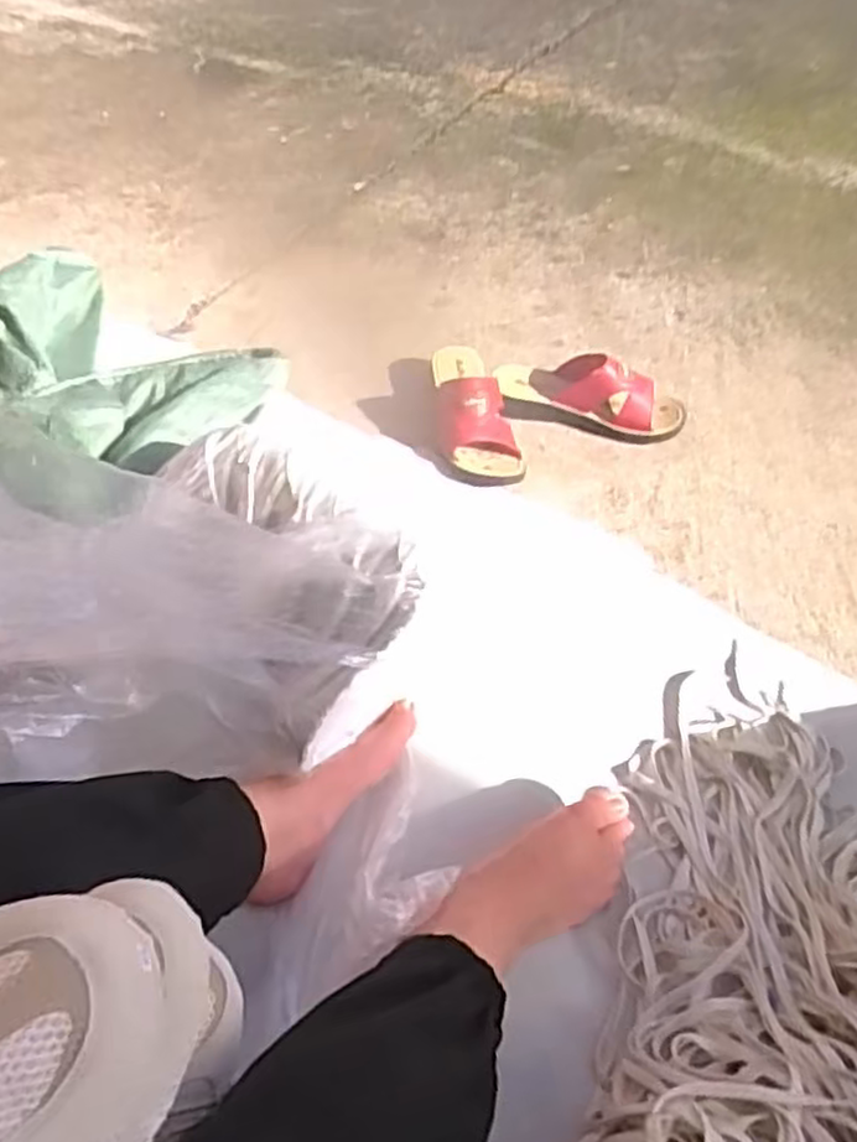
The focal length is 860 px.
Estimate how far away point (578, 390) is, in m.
1.002
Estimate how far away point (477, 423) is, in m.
0.992
